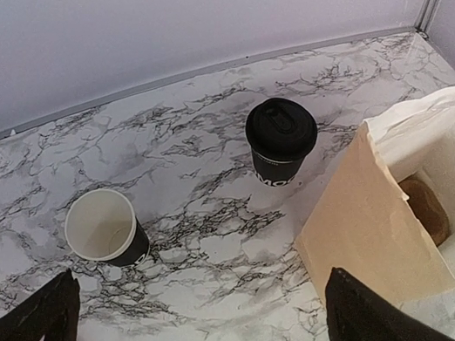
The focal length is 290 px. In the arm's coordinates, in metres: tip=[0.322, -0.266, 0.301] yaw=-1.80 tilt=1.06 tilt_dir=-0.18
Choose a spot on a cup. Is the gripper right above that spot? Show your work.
Cup: pixel (103, 228)
Going straight down, the gripper lands at: (227, 315)
Error right in the picture ≈ -0.140 m
Error up in the picture ≈ 0.096 m
Picture right, in the arm's axes = (cos(yaw), sin(yaw)) = (cos(-1.80), sin(-1.80)) = (-0.227, -0.974)
Picture up, in the arm's axes = (-sin(yaw), cos(yaw)) = (0.974, -0.227)
Move = error right * picture right + error up * picture up = -0.140 * (-0.227, -0.974) + 0.096 * (0.974, -0.227) = (0.125, 0.115) m
Target = tip + move = (0.322, -0.266) + (0.125, 0.115) = (0.447, -0.151) m
Distance to move = sqrt(0.125^2 + 0.115^2) = 0.170 m
Lined up (within 0.02 m)? 0.170 >= 0.02, so no
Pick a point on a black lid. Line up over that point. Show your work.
Black lid: pixel (281, 130)
Going straight down, the gripper lands at: (227, 315)
Error right in the picture ≈ 0.078 m
Error up in the picture ≈ 0.194 m
Picture right, in the arm's axes = (cos(yaw), sin(yaw)) = (cos(-1.80), sin(-1.80)) = (-0.227, -0.974)
Picture up, in the arm's axes = (-sin(yaw), cos(yaw)) = (0.974, -0.227)
Move = error right * picture right + error up * picture up = 0.078 * (-0.227, -0.974) + 0.194 * (0.974, -0.227) = (0.171, -0.120) m
Target = tip + move = (0.322, -0.266) + (0.171, -0.120) = (0.493, -0.386) m
Distance to move = sqrt(0.171^2 + (-0.120)^2) = 0.209 m
Lined up before the move (within 0.02 m)? 0.209 >= 0.02, so no
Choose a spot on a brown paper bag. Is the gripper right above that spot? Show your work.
Brown paper bag: pixel (363, 228)
Going straight down, the gripper lands at: (227, 315)
Error right in the picture ≈ 0.101 m
Error up in the picture ≈ 0.039 m
Picture right, in the arm's axes = (cos(yaw), sin(yaw)) = (cos(-1.80), sin(-1.80)) = (-0.227, -0.974)
Picture up, in the arm's axes = (-sin(yaw), cos(yaw)) = (0.974, -0.227)
Move = error right * picture right + error up * picture up = 0.101 * (-0.227, -0.974) + 0.039 * (0.974, -0.227) = (0.015, -0.107) m
Target = tip + move = (0.322, -0.266) + (0.015, -0.107) = (0.337, -0.373) m
Distance to move = sqrt(0.015^2 + (-0.107)^2) = 0.108 m
Lined up (within 0.02 m)? 0.108 >= 0.02, so no
